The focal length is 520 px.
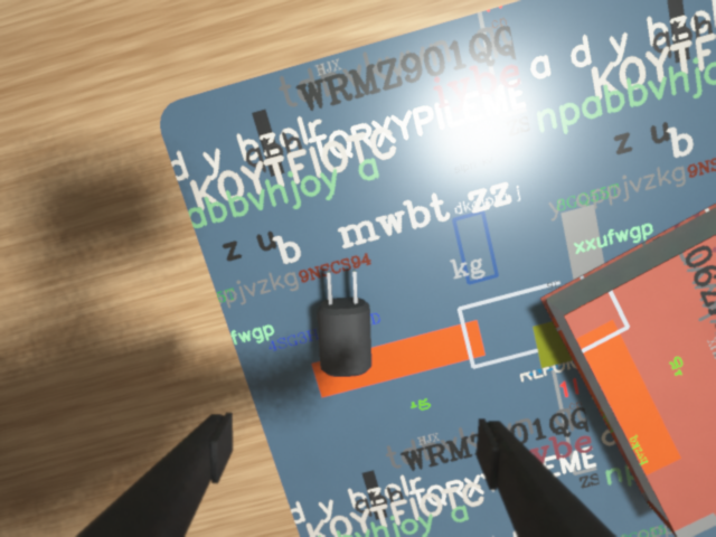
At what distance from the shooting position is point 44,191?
0.26 m

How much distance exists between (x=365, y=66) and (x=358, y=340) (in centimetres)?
13.2

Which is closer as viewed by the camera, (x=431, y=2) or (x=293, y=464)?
(x=431, y=2)

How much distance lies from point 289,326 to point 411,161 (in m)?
0.11

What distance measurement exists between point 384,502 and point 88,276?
20.6 centimetres

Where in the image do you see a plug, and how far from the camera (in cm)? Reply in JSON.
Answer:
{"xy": [345, 333], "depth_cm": 25.3}

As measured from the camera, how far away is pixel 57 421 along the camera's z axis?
0.29 metres

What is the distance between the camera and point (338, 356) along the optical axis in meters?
0.26

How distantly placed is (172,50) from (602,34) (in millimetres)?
205

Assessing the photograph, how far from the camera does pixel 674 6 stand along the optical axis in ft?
0.81

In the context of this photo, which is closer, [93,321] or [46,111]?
[46,111]

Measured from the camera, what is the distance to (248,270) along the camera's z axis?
0.891 feet

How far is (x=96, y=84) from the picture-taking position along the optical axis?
25.1cm

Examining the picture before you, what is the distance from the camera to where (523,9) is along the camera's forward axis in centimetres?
24.7

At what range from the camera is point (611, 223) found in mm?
269

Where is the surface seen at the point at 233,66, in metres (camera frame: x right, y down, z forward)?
(-0.060, -0.097, 0.251)

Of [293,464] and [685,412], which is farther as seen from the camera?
[293,464]

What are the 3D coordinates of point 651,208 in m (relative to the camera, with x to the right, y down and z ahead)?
(0.151, -0.031, 0.267)
